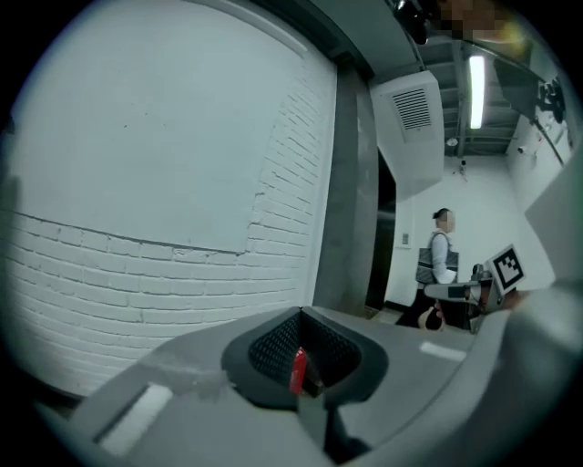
Depth estimate for pixel (371, 182), please.
[A] 81.4 centimetres
[B] 45.1 centimetres
[A]
How much more remote from the camera is pixel (385, 305) than pixel (201, 231)?
[A] 46.0 centimetres
[B] 73.8 centimetres
[C] 190.0 centimetres
[D] 118.4 centimetres
[C]
Work out how far pixel (386, 149) is from the camera's viewpoint.
[A] 245.8 centimetres
[B] 171.5 centimetres
[C] 352.3 centimetres
[D] 504.9 centimetres
[B]
Is pixel (365, 140) less than 44 centimetres from the camera?
[A] Yes
[B] No
[B]
